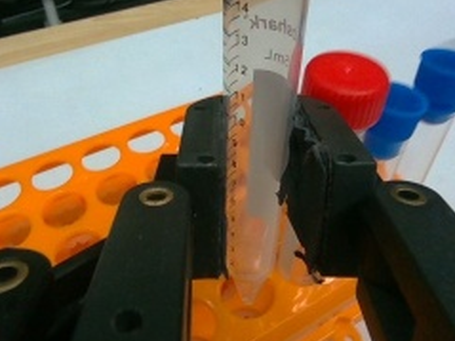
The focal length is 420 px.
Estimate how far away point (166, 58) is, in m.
0.348
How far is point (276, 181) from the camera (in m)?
0.089
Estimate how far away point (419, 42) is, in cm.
36.5
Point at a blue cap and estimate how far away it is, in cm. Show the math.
Location: (450, 67)
Edges: (435, 123), (453, 51)
Span in the image = sqrt((453 - 435)**2 + (123 - 51)**2) = 74 px
Physical span ~ 2.2 cm
Depth = focal length * physical span / span in the image = 420 * 2.2 / 74 = 12.5 cm
